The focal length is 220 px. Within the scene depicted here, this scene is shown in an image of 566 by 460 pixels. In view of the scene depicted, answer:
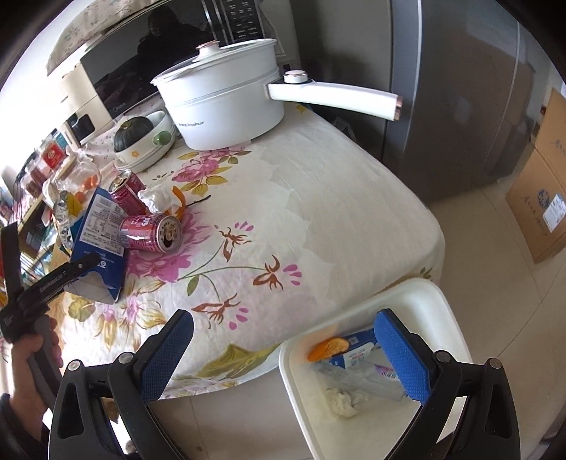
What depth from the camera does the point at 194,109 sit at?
268 mm

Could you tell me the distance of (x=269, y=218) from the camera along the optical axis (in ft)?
0.857

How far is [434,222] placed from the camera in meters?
0.221

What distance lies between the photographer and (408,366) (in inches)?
2.71

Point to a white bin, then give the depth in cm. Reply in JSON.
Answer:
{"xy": [449, 318], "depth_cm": 20.5}

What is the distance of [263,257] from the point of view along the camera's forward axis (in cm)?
23.5

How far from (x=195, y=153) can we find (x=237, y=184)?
160 millimetres

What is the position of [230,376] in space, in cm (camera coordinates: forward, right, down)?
(26.5, -7.6, 18.1)

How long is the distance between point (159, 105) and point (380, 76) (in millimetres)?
539

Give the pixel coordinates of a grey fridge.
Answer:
[460, 88]

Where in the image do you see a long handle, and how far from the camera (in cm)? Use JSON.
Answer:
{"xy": [336, 96], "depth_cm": 24.0}

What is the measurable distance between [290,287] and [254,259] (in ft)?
0.168

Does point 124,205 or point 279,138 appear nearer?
point 124,205

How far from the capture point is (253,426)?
14.91 inches

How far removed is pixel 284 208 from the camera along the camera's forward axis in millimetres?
265

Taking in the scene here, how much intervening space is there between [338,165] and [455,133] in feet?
1.086

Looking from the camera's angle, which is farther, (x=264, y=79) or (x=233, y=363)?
(x=264, y=79)

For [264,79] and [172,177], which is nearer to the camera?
[264,79]

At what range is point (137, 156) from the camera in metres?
0.347

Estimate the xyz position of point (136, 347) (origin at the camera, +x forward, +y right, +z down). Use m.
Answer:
(0.201, -0.180, 0.120)
